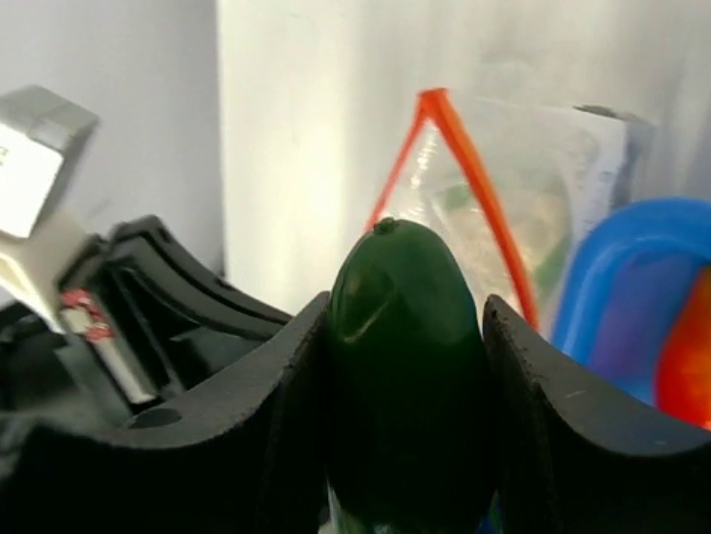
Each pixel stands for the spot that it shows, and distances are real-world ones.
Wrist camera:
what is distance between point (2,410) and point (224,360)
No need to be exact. approx 9 centimetres
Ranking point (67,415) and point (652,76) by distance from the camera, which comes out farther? Point (652,76) is more distant.
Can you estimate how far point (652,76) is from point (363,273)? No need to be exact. About 26 centimetres apart.
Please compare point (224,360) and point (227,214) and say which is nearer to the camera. Point (224,360) is closer to the camera.
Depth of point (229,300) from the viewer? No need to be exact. That's 27 centimetres.
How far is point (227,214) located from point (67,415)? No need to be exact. It comes to 45 centimetres.
